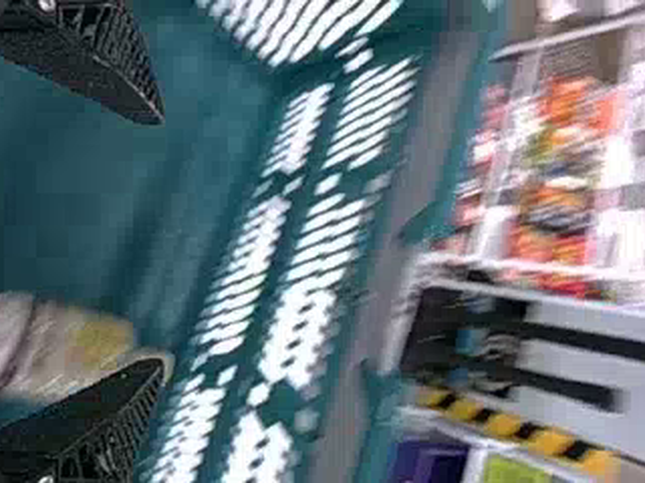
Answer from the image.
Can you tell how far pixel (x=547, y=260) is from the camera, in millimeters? 1156 millimeters.
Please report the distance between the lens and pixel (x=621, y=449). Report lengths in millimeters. 1526 millimeters.
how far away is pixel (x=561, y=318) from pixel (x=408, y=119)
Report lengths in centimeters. 165.2 centimeters.
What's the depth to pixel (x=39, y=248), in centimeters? 34.0 centimeters.
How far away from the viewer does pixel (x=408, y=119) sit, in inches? 12.3 inches.
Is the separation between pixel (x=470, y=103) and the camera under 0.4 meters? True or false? True.
